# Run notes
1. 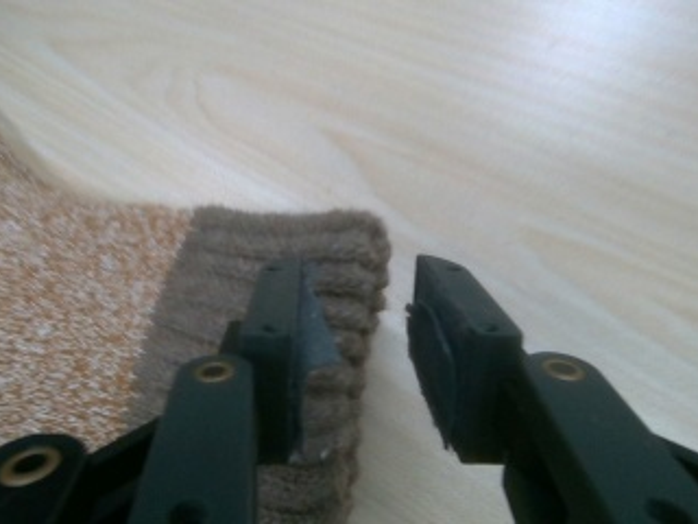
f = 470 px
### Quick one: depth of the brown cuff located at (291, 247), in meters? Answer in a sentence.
The depth is 0.127m.

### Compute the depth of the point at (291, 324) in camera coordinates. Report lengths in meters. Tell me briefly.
0.076m from the camera.

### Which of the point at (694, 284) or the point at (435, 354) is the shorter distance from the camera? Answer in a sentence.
I'd say the point at (435, 354).

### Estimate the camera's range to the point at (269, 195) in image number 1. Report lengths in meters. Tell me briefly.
0.177m, roughly.

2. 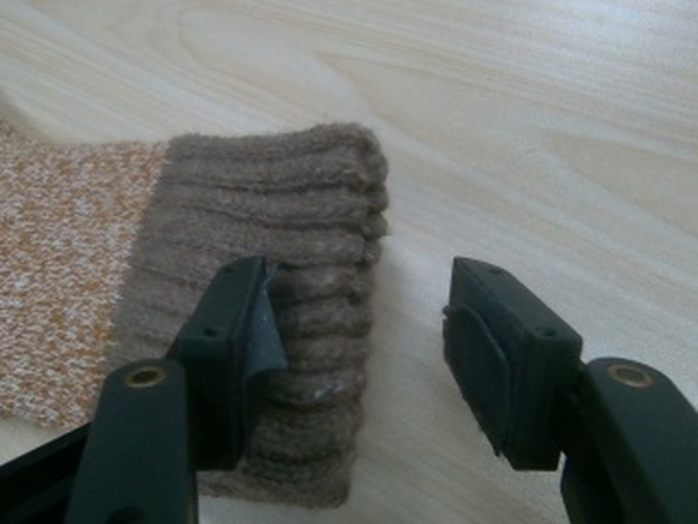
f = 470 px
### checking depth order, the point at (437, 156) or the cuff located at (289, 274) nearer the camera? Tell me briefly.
Should be the cuff located at (289, 274).

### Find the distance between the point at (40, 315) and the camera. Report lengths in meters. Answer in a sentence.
It's roughly 0.123m from the lens.

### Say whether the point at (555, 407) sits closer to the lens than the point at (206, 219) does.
Yes.

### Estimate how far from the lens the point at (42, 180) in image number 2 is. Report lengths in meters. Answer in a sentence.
The camera is 0.155m from the point at (42, 180) in image number 2.

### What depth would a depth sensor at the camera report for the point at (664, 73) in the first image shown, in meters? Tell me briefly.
About 0.187m from the camera.

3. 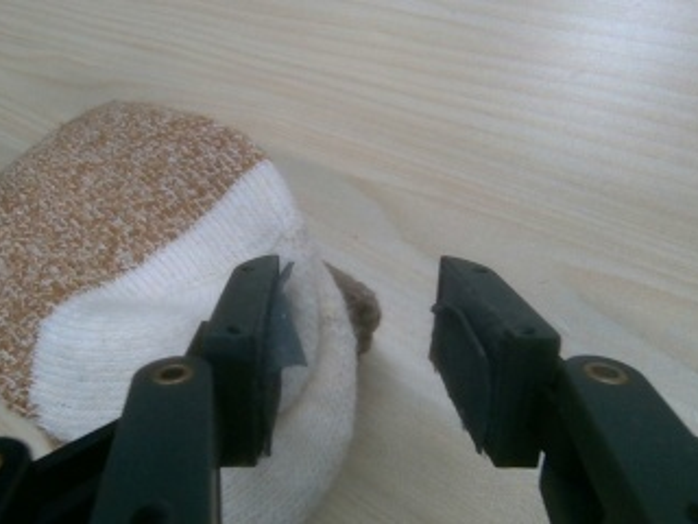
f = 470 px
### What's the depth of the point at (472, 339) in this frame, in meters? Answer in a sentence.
I'd estimate 0.084m.

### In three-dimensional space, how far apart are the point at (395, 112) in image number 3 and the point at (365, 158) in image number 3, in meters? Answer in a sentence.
It's about 0.026m.

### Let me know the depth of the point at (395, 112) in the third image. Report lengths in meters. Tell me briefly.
About 0.200m.

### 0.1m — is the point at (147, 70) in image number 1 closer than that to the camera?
No.

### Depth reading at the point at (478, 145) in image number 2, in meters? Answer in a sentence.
It's roughly 0.143m from the lens.

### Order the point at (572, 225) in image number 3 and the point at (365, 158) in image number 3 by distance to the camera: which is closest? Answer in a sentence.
The closer one is the point at (572, 225) in image number 3.

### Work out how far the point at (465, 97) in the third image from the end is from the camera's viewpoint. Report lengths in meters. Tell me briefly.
Roughly 0.189m from the viewpoint.

